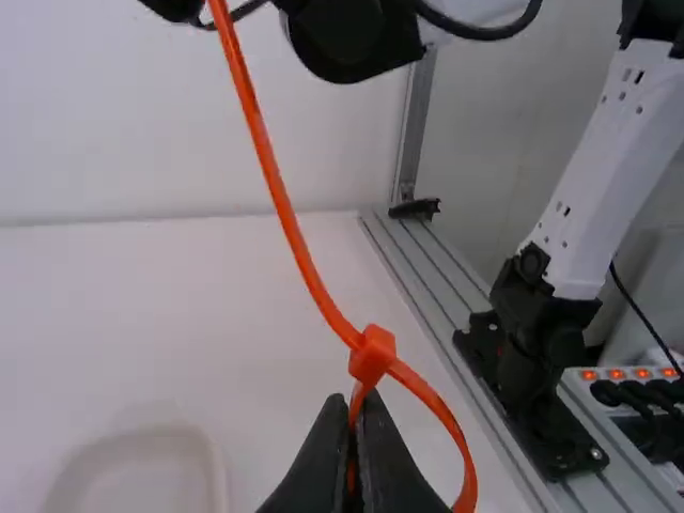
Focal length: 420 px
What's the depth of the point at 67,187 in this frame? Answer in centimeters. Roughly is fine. about 76cm
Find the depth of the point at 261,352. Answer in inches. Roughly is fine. about 21in
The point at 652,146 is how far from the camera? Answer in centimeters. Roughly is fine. about 30cm
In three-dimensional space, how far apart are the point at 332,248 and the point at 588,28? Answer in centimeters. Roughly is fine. about 70cm
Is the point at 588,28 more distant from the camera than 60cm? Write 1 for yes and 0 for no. 1
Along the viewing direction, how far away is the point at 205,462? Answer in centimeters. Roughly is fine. about 39cm
